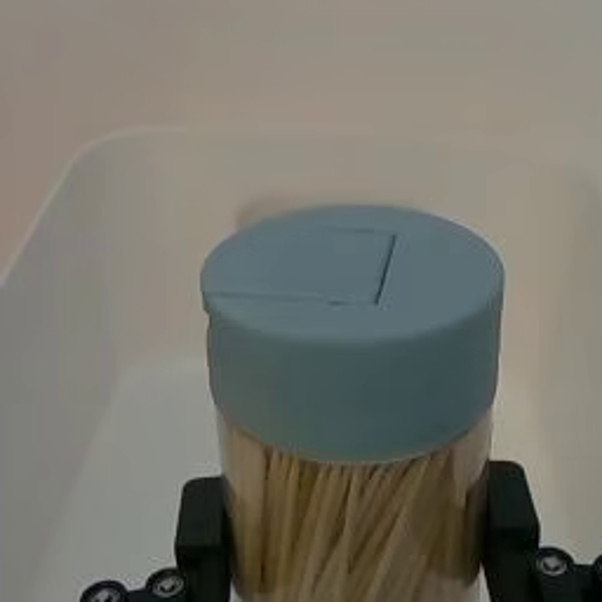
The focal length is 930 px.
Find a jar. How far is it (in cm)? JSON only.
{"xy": [353, 316], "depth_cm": 12.5}
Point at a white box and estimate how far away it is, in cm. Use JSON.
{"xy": [57, 440], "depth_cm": 32.2}
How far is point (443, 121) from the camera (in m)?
0.40
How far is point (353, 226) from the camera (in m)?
0.15
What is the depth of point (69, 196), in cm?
32.6
